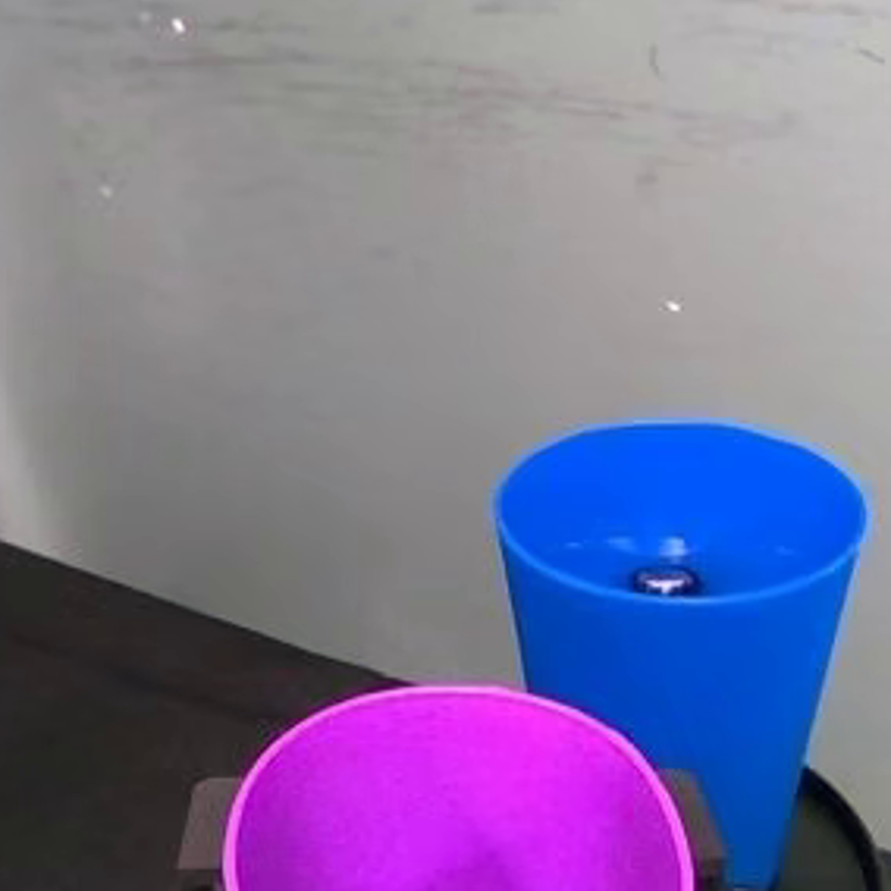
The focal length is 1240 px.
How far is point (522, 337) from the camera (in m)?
0.703
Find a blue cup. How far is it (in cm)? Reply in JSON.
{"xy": [682, 556], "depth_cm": 24.3}
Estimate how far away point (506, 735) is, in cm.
15.9
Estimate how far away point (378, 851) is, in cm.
16.2
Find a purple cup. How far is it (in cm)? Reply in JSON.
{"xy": [459, 864], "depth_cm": 16.4}
